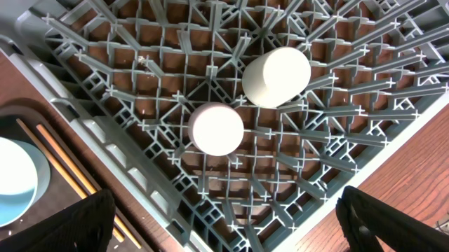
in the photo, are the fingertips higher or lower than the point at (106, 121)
Lower.
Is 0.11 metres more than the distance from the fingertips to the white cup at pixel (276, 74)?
No.
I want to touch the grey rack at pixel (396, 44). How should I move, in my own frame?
Right by 0.281 metres, up by 0.039 metres, forward by 0.318 metres.
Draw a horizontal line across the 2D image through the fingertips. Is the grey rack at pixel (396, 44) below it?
No.
